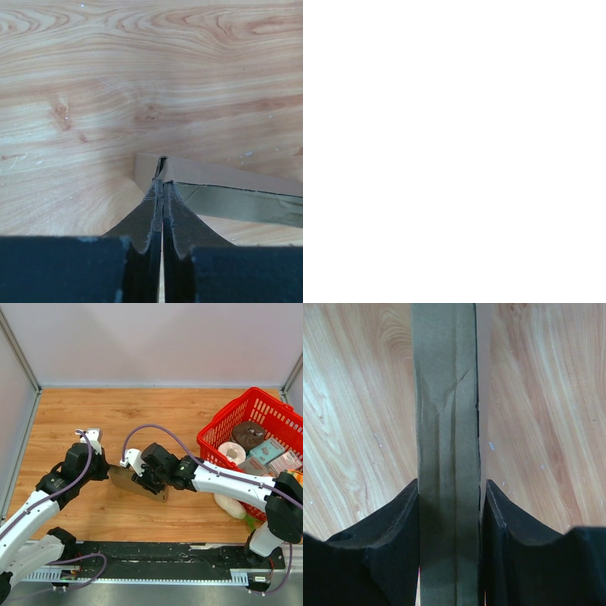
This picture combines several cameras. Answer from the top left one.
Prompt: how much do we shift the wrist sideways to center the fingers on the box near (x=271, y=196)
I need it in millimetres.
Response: 70 millimetres to the right.

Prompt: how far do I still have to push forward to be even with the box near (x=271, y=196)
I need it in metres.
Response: 0.009 metres.

